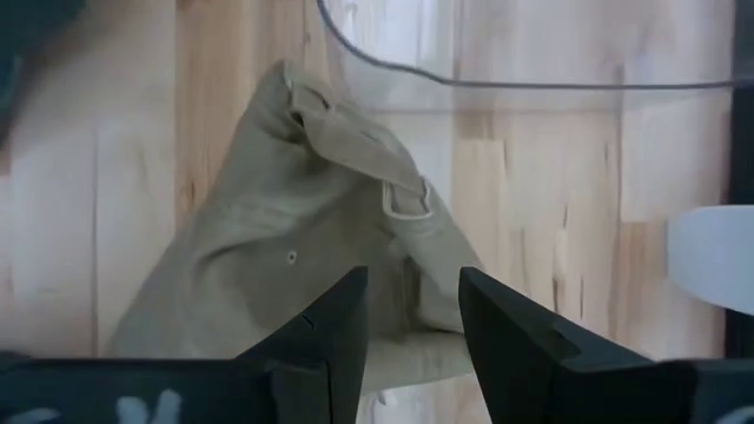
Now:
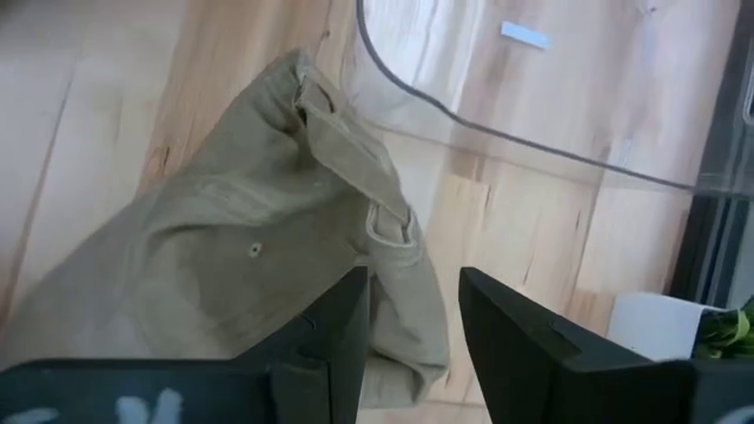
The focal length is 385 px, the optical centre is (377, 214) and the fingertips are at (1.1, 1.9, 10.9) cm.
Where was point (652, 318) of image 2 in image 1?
[712, 233]
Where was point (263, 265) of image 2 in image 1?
[302, 269]
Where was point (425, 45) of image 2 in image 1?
[418, 18]
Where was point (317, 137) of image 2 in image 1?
[317, 136]
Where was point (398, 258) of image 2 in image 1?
[420, 230]
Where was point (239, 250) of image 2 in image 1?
[277, 260]
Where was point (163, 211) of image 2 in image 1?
[199, 241]
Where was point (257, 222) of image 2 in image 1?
[285, 230]
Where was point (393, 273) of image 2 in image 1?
[419, 246]
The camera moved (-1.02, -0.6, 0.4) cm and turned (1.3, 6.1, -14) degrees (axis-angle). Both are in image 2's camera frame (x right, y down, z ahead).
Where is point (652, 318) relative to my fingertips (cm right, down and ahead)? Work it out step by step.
Match in image 1: (712, 233)
Lens distortion: small
With the camera's turn undone = (712, 233) rotated by (-1.3, -6.1, 14) degrees = (633, 310)
Parallax in x = 633 - 652 = -19 px
Pixels from centre = 633 - 377 = 256 px
Depth = (focal length * move right - pixels from centre * move ahead) / parallax = (385 * (-1.02) - 256 * 0.4) / (-19) = (-392.7 - 102.4) / (-19) = -495.1 / (-19) = 26.1 cm
Right of the camera ≈ 18.9 cm
Down from the camera ≈ 7.2 cm
Offset = (right, down, depth) - fingertips = (18.9, 7.2, 26.1) - (1.1, 1.9, 10.9) = (17.8, 5.3, 15.2) cm
Is that point where the fingertips would close? no
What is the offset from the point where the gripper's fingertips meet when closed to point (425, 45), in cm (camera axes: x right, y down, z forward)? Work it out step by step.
Match in image 1: (418, 18)
Lens distortion: small
With the camera's turn undone = (418, 18) rotated by (-1.3, -6.1, 14) degrees = (421, 41)
Parallax in x = 421 - 425 = -4 px, too small to triangulate
Depth ≈ 25.1 cm
Right of the camera = (x - centre x) * depth / focal length = (425 - 377) * 25.1 / 385 = 3.1 cm
Down from the camera = (y - centre y) * depth / focal length = (45 - 214) * 25.1 / 385 = -11.0 cm
Offset = (right, down, depth) - fingertips = (3.1, -11.0, 25.1) - (1.1, 1.9, 10.9) = (2.0, -12.9, 14.2) cm
Is that point where the fingertips would close? no
